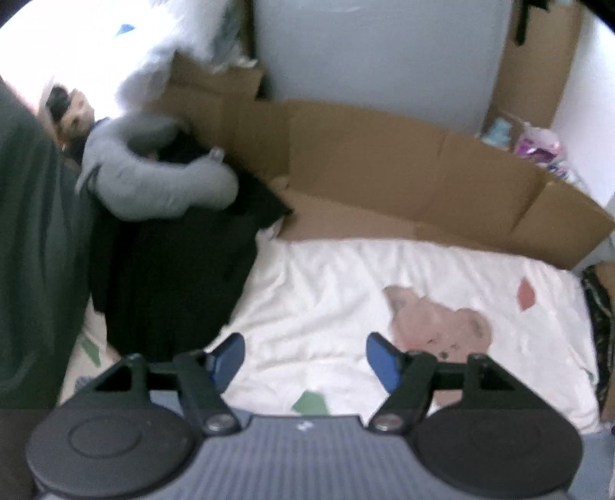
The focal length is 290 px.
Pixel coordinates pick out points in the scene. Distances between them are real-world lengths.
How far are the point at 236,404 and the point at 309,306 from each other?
0.585ft

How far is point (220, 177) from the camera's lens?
0.42m

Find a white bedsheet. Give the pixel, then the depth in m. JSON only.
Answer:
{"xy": [327, 292], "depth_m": 0.439}

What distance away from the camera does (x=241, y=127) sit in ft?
1.65

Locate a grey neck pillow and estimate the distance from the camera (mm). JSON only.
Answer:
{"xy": [162, 184], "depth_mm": 340}

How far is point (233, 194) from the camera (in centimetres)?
45.6

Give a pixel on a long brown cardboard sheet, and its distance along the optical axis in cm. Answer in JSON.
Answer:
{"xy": [384, 165], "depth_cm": 50.5}

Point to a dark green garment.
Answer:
[35, 250]

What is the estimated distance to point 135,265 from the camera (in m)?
0.36

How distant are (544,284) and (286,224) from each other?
57.2cm

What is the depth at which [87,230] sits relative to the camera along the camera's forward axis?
0.32 m

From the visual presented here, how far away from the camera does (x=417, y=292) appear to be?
0.45 metres

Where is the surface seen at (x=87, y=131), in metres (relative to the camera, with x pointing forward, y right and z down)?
(0.329, -0.371, -0.233)

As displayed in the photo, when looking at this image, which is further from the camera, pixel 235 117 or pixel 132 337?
pixel 235 117

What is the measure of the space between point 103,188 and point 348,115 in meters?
0.42

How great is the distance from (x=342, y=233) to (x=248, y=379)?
322 mm

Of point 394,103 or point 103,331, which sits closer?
point 103,331

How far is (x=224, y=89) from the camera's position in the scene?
0.43 m

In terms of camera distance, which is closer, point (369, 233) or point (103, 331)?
point (103, 331)

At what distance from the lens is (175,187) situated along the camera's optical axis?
0.35 metres

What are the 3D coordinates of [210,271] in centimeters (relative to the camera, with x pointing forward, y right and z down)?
(37.1, -13.2, 0.2)
